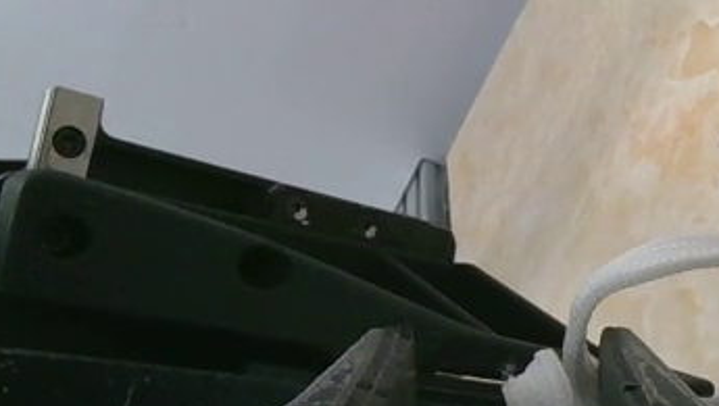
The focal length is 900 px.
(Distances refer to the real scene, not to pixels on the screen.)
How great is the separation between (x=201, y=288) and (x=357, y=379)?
0.174 feet

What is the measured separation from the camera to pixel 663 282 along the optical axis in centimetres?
33.9

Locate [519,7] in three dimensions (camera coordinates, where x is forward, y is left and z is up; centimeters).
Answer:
(76.8, -13.9, 16.9)

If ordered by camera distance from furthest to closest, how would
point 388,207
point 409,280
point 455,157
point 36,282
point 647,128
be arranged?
point 388,207 > point 455,157 > point 647,128 > point 409,280 > point 36,282

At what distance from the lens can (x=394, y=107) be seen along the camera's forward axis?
2.705 feet

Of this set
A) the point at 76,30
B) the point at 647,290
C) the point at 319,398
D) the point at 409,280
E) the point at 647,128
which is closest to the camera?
the point at 319,398

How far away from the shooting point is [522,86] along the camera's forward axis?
0.63m

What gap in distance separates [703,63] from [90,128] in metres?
0.28

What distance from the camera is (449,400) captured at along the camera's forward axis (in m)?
0.15

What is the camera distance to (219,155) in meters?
0.86

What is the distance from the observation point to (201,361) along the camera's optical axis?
16.6 centimetres

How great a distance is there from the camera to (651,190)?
379mm

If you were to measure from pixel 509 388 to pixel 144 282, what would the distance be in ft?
0.21

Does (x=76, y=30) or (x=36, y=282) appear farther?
(x=76, y=30)

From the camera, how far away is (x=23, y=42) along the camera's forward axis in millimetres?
817

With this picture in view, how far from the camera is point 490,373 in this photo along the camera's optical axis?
15.5cm

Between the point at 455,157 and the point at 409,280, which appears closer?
the point at 409,280

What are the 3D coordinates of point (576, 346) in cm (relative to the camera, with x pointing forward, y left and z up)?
(15.4, -3.8, -2.5)

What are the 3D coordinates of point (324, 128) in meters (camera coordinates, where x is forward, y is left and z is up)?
(0.841, 0.028, 0.068)

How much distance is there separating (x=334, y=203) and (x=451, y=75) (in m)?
0.62

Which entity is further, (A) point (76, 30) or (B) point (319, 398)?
(A) point (76, 30)

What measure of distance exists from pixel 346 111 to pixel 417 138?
69mm

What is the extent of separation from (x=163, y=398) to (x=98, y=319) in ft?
0.06
